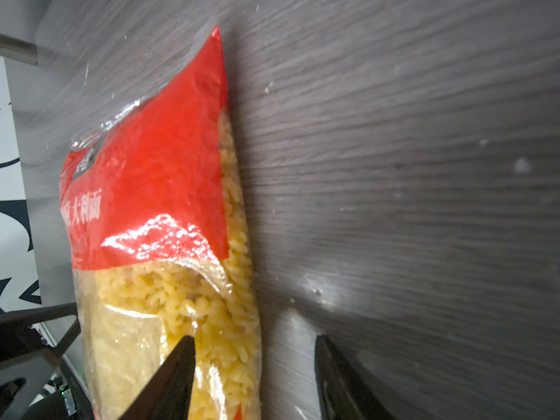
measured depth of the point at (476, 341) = 2.7 inches
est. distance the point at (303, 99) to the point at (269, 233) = 2.1 inches
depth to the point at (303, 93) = 3.5 inches
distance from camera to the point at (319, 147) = 3.4 inches
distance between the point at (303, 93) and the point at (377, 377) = 3.9 inches
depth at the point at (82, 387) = 13.3 inches
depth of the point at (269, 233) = 4.1 inches
